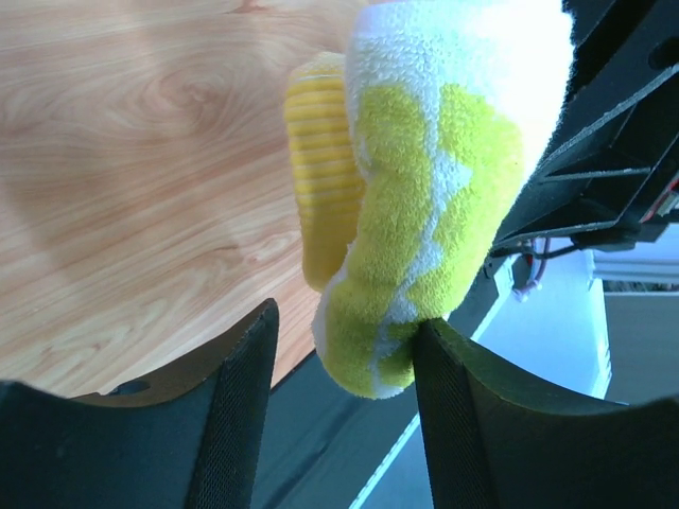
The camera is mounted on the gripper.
1. Quick one: depth of point (187, 48) (centimeters)? Number only.
20.3
2. Quick one: depth of point (328, 111) (centimeters)? Number only.
13.4
3. Quick one: depth of point (471, 87) (centimeters)? Number only.
8.6
4. Quick one: depth of point (546, 442) (centimeters)? Number only.
4.9
5. Quick one: depth of point (152, 230) (centimeters)? Number only.
19.4
